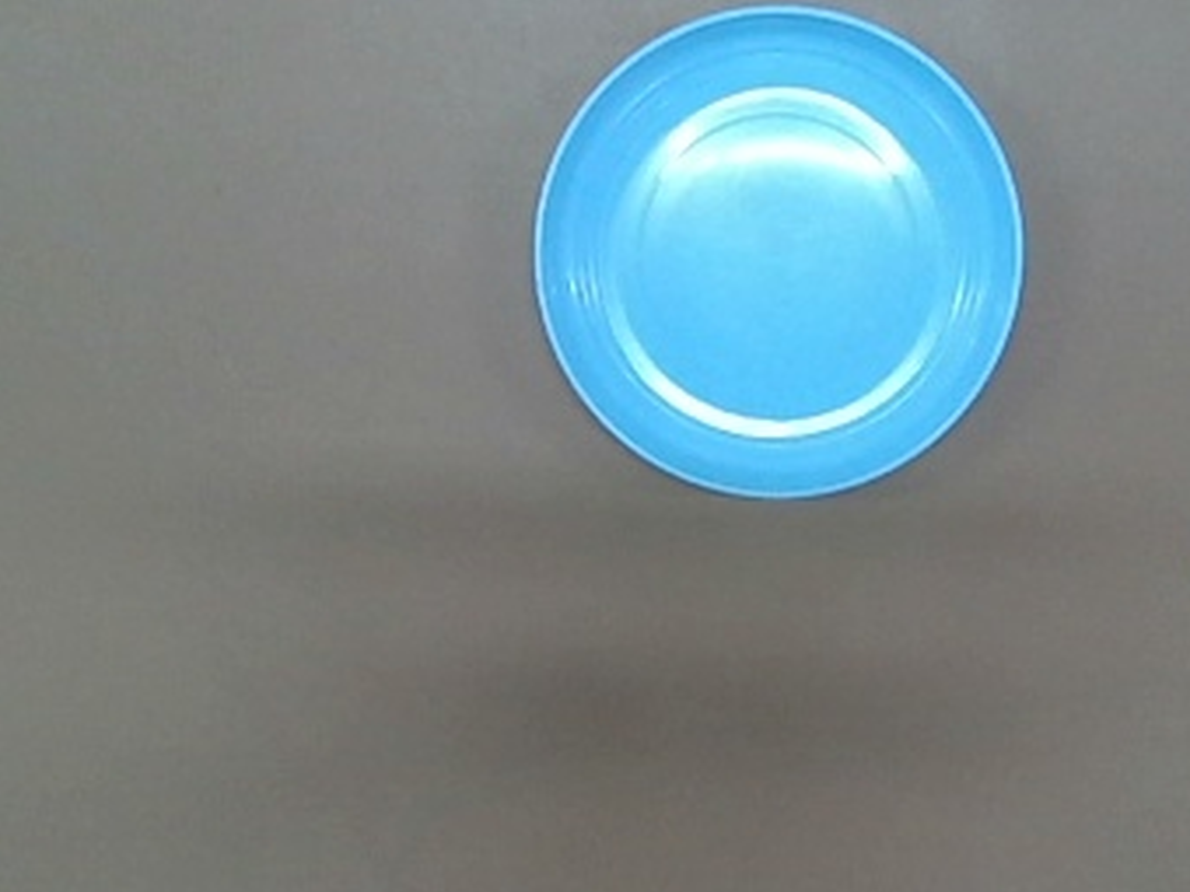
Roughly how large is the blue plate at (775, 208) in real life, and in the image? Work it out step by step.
True size ≈ 19.7 cm
Edges: (778, 8), (778, 494)
Size in the image = 494 − 8 = 486 px
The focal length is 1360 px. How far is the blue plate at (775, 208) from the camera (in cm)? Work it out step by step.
Depth = focal length × true size ÷ size in the image = 1360 × 19.7 ÷ 486 = 55.1 cm
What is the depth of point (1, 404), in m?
0.583
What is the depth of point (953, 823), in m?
0.619
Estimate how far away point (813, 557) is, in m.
0.597
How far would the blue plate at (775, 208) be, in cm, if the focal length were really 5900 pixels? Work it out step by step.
Depth = focal length × true size ÷ size in the image = 5900 × 19.7 ÷ 486 = 239.2 cm
